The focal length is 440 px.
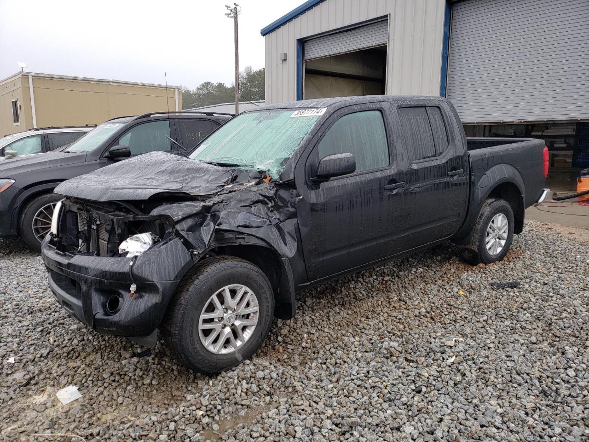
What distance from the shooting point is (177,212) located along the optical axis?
2.76 m

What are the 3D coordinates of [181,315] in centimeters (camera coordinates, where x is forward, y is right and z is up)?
(268, -69, -58)

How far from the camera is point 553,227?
7.22 meters

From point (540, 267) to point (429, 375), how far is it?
283 centimetres

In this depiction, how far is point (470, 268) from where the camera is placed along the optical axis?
16.4 feet

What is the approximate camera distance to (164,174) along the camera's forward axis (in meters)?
3.33

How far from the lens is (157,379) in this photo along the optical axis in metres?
2.97

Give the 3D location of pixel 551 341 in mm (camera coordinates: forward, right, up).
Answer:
(3402, 1994, -934)

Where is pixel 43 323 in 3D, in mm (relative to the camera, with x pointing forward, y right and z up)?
(3754, -2153, -880)

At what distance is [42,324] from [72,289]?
1.12 m

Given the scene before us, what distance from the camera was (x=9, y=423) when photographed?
8.37ft

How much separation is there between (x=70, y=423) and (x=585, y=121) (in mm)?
10450

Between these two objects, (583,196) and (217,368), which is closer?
(217,368)

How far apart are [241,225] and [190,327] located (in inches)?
28.8

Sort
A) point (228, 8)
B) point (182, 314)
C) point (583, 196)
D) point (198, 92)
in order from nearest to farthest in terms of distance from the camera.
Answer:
1. point (182, 314)
2. point (583, 196)
3. point (228, 8)
4. point (198, 92)

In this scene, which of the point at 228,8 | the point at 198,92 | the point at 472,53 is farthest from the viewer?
the point at 198,92

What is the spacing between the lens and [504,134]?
15758 mm

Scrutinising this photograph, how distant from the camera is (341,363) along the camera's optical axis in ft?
10.4

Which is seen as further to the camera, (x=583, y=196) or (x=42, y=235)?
(x=583, y=196)

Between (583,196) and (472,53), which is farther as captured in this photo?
(472,53)

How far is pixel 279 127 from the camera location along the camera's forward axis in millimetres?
3691

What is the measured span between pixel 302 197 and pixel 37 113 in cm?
2225

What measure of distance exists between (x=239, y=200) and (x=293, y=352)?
48.7 inches
